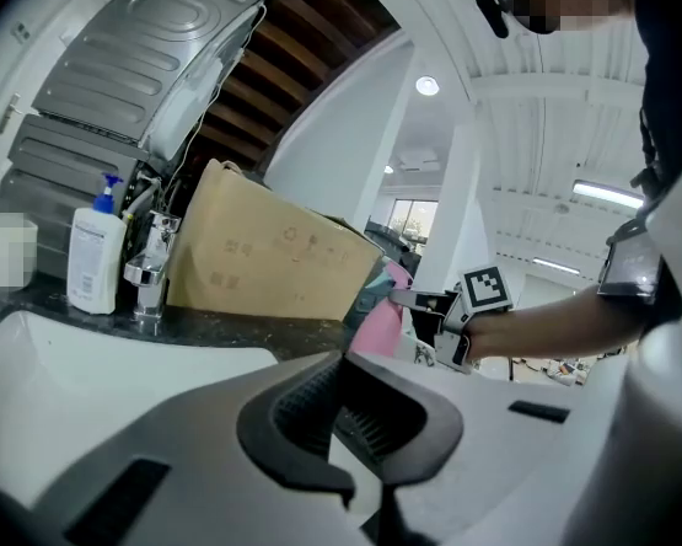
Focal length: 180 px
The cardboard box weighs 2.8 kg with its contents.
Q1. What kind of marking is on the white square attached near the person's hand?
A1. A black-and-white square code

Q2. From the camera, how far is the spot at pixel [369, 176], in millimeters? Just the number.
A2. 794

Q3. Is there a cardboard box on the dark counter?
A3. Yes, there is.

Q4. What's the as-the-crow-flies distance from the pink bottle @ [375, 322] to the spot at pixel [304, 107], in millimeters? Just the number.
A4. 1903

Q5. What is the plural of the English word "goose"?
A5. Geese

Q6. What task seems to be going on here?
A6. Handling a pink item near a sink

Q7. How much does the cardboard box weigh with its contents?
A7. 2.8 kg

